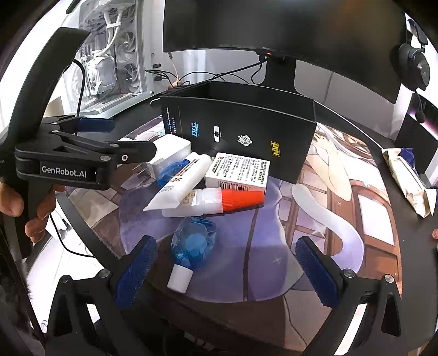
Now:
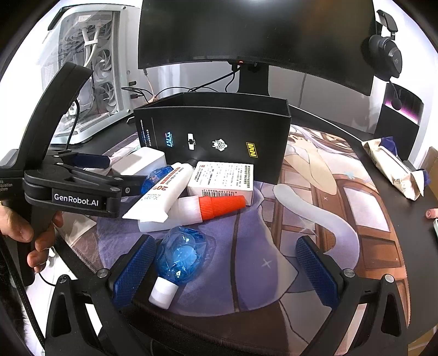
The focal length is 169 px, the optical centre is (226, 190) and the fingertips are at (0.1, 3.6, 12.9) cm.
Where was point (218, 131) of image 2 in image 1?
[244, 127]
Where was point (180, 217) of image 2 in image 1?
[203, 207]
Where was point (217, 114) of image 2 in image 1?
[244, 110]
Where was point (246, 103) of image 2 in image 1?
[272, 101]
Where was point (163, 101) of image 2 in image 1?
[189, 90]
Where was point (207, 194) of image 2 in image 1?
[223, 185]
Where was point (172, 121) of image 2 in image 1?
[198, 112]
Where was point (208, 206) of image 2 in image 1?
[229, 198]
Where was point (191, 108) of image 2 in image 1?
[219, 101]
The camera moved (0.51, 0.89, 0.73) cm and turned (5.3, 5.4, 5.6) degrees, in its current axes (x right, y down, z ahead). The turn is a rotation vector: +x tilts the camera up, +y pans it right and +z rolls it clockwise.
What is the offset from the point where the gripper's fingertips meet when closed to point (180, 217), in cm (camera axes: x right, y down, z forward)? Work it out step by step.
In image 1: (203, 207)
Lens distortion: small
Corrected for the turn = (203, 207) rotated by (-5.3, -5.4, -5.6) degrees = (189, 226)
Parallax in x = 189 - 180 = 9 px, too small to triangulate
Estimated depth ≈ 11.9 cm
Right of the camera ≈ -3.4 cm
Down from the camera ≈ 2.0 cm
From the fingertips = (right, down, depth) - fingertips = (-3.4, 2.0, 11.9) - (0.1, 3.6, 12.9) = (-3.5, -1.6, -1.0) cm
Between the fingers? no
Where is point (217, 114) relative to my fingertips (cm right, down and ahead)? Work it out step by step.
In image 1: (244, 110)
Lens distortion: small
Corrected for the turn = (244, 110) rotated by (-5.3, -5.4, -5.6) degrees = (221, 128)
Parallax in y = 128 - 114 = 14 px
Pixels from centre = 128 - 190 = -62 px
Depth = (focal length × move down - pixels from centre × move ahead) / parallax = (169 × 0.89 - (-62) × 0.73) / 14 = (150.41 - (-45.26)) / 14 = 195.67 / 14 = 14.0 cm
Right of the camera ≈ -0.8 cm
Down from the camera ≈ -6.8 cm
From the fingertips = (right, down, depth) - fingertips = (-0.8, -6.8, 14.0) - (0.1, 3.6, 12.9) = (-0.9, -10.4, 1.1) cm
Between the fingers? no
